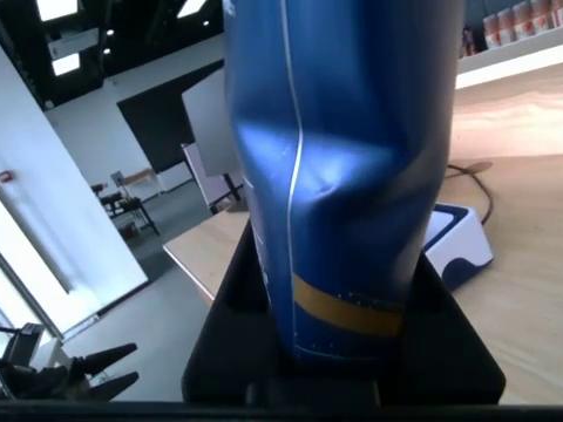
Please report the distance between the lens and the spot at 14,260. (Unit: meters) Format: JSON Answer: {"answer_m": 3.288}
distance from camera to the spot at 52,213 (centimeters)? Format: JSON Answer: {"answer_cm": 343.5}
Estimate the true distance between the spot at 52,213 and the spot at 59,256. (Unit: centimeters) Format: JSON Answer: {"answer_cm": 38.3}
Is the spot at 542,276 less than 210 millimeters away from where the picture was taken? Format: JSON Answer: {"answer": false}
